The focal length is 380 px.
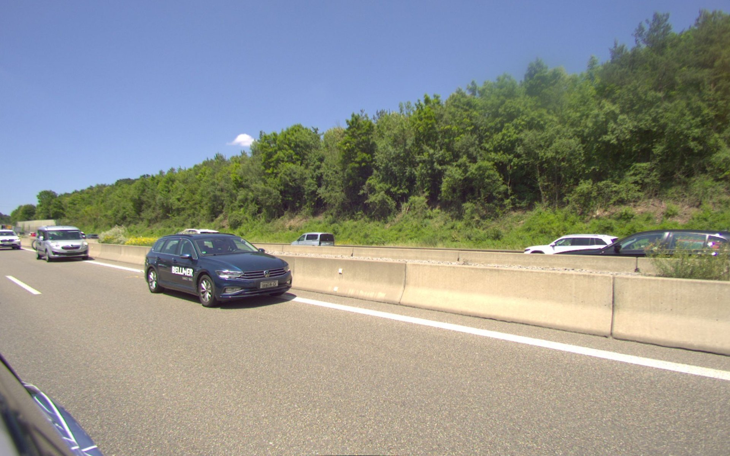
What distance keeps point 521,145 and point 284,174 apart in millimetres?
34248

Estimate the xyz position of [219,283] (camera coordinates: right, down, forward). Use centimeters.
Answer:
(-281, 111, 762)

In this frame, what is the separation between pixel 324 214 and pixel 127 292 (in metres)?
39.6

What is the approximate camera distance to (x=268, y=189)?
57571 mm

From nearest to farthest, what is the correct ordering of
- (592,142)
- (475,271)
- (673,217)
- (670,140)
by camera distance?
(475,271)
(673,217)
(670,140)
(592,142)

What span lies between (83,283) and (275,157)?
5018cm

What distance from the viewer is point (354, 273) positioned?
8402mm

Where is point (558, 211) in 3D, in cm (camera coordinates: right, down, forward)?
(1703, -126, 3241)

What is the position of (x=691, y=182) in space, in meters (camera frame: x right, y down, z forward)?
(24.48, -3.14, 28.00)

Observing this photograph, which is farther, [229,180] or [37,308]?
[229,180]

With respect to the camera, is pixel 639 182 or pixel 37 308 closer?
pixel 37 308

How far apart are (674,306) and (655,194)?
31950mm

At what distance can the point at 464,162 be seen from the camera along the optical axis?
37132 mm

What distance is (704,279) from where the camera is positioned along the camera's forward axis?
17.5ft

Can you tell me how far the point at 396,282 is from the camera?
25.1ft

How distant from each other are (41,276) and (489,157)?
33789 millimetres

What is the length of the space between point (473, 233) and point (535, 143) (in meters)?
9.66

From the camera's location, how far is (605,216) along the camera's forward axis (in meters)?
30.2

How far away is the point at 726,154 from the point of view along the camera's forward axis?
27.3 metres

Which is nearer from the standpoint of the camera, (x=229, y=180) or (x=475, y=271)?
(x=475, y=271)

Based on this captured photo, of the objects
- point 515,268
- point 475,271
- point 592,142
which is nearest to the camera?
point 475,271

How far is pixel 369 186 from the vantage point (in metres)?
45.7

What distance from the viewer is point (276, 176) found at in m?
63.6
